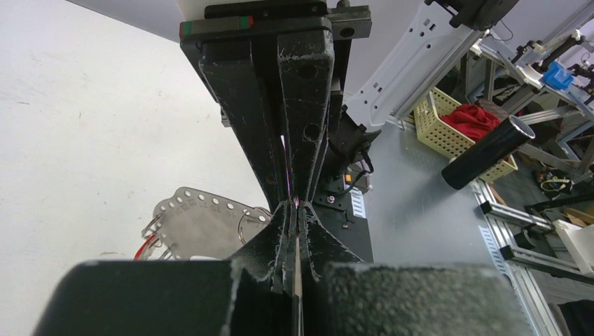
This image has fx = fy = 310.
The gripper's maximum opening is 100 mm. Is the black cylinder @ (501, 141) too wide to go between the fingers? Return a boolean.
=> False
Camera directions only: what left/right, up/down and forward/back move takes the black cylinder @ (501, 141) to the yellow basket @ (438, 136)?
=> 76 mm to the left, 29 mm up, 152 mm forward.
